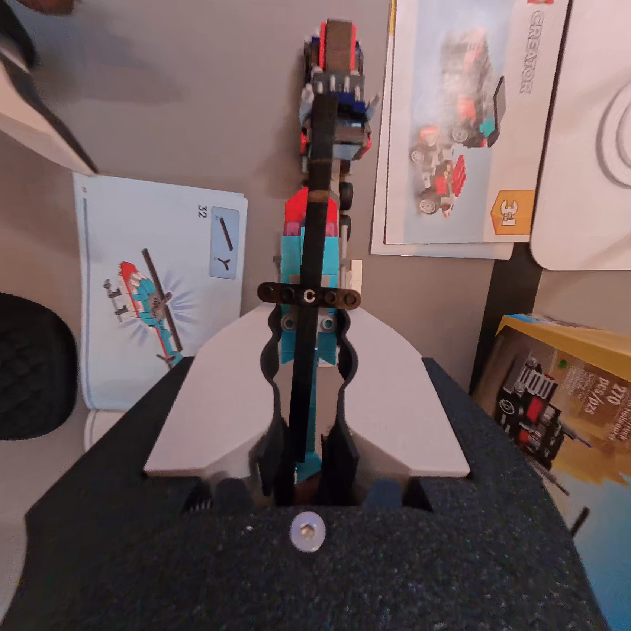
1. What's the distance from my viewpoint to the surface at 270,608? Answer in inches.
I'd estimate 1.6 in.
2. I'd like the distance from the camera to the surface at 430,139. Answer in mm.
It's 243 mm away.
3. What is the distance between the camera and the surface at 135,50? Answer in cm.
The depth is 21.5 cm.
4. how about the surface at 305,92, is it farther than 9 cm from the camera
yes
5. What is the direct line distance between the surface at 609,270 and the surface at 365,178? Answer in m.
0.247 m or so.
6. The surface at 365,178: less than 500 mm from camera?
yes
